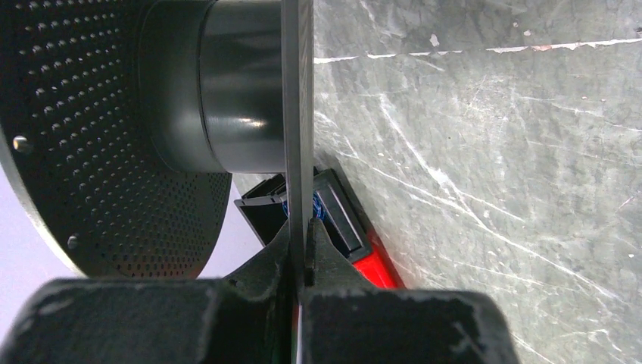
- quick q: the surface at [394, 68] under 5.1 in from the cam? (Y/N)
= N
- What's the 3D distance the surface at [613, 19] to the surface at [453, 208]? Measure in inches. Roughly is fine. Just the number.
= 7
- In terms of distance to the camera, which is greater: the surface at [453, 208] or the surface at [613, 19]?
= surface at [453, 208]
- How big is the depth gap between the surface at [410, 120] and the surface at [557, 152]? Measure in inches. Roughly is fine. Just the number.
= 3
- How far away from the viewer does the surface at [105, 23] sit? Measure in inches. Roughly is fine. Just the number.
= 5
